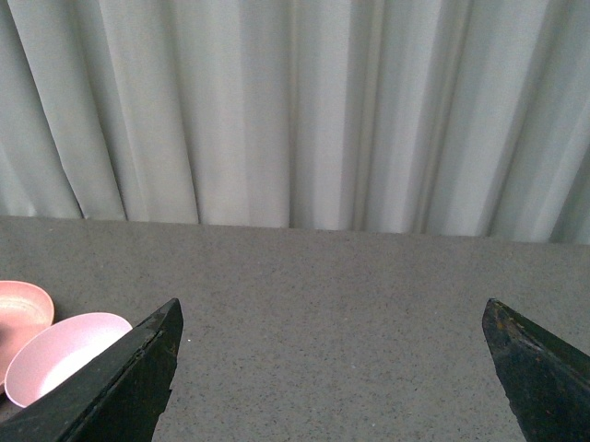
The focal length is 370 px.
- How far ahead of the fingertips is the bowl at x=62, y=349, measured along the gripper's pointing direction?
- 21.6 centimeters.
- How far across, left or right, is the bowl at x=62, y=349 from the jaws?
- Should be 27.9 centimeters to the left.
